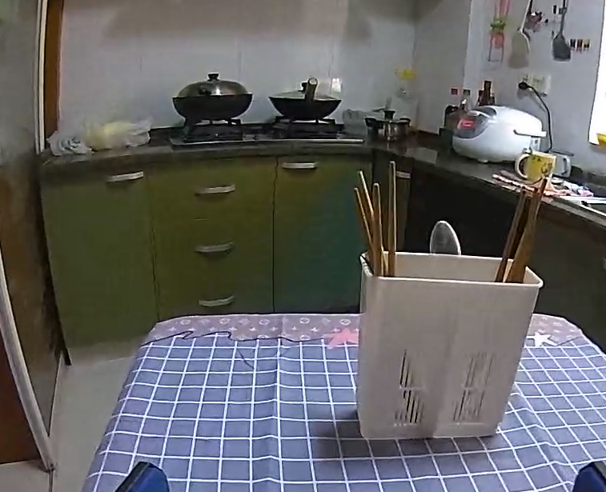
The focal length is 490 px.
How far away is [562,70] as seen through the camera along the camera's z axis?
1.617m

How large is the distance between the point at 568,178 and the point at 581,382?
1.291 meters

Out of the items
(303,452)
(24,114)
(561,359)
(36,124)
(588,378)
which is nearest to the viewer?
(303,452)

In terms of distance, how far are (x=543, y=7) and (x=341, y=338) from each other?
1.775 metres

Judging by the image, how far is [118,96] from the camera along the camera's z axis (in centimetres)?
202.4

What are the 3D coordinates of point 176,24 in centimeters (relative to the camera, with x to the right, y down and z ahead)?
(-58.5, -100.9, 201.5)

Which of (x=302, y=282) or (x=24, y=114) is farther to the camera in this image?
(x=302, y=282)

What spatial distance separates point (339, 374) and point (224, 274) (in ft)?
4.668

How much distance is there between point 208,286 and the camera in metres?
1.893

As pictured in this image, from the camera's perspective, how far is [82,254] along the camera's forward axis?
1680 millimetres

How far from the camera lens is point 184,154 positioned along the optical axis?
170.3cm

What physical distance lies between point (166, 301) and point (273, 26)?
52.26 inches

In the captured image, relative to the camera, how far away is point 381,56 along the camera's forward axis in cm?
237.4

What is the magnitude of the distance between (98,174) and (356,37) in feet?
4.616

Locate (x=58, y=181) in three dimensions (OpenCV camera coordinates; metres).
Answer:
(-0.854, -0.254, 1.569)

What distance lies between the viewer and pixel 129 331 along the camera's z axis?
1839mm

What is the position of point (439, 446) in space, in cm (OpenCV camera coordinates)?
(11.9, 17.6, 39.6)

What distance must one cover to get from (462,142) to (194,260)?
3.514 ft

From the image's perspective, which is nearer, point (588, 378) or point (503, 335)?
point (503, 335)

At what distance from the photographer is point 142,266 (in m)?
1.772

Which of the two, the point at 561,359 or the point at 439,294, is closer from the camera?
the point at 439,294

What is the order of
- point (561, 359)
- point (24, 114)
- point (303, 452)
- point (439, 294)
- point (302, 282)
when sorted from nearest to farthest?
point (439, 294) < point (303, 452) < point (561, 359) < point (24, 114) < point (302, 282)

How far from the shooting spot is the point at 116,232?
1697 mm
